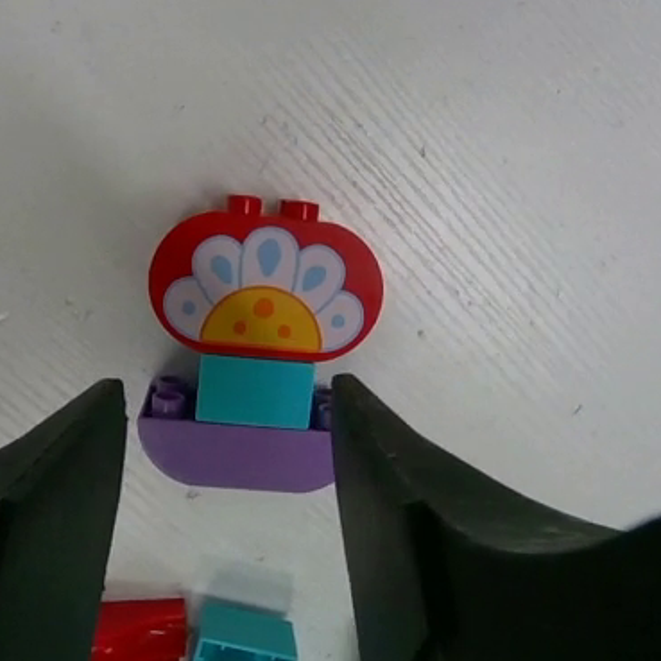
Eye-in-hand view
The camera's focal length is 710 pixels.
**Relative to the gripper, is the purple lego near (196, 452) on the right or the left in this photo?**
left

**Does the straight-line distance between the gripper's fingertips and the teal brick near (255, 393) exceed 3 cm? Answer yes or no.**
yes

**Hey, if I nudge the gripper 0.8 cm forward, are the fingertips going to end up short of the purple lego near (196, 452)? Answer yes or no.**
yes

